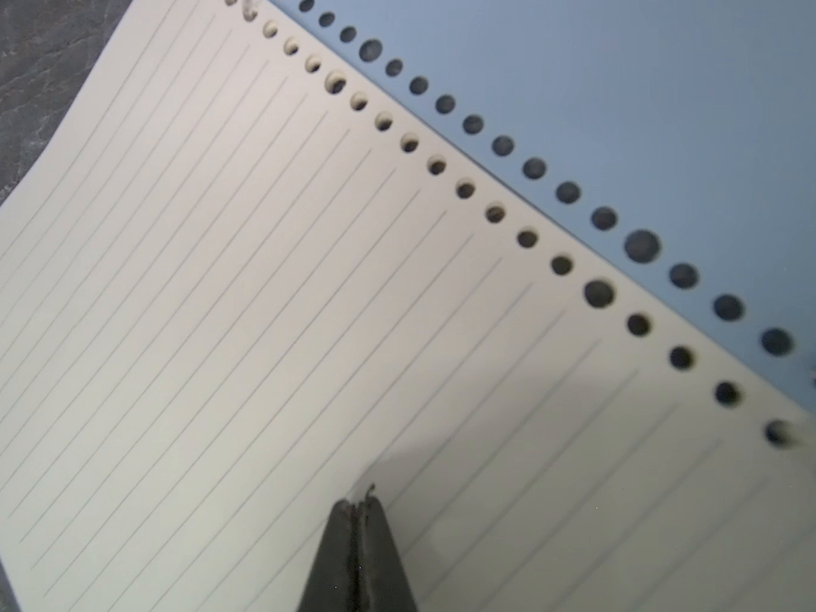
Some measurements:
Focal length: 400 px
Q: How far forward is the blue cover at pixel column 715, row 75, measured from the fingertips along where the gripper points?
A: 31 mm
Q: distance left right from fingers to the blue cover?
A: Right by 74 mm
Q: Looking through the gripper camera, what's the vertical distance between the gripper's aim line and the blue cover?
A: Up by 88 mm
